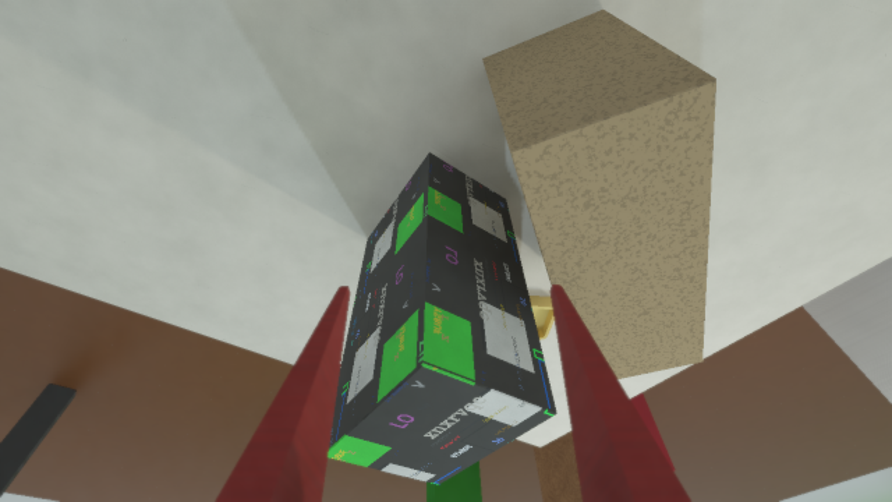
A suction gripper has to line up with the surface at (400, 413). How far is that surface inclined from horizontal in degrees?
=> 0
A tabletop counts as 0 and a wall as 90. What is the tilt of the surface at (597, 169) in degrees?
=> 0
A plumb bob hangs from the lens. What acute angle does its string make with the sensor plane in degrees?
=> 50
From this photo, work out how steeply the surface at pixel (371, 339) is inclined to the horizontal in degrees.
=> 90
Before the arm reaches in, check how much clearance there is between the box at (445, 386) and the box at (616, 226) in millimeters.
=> 19
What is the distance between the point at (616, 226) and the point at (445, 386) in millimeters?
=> 141
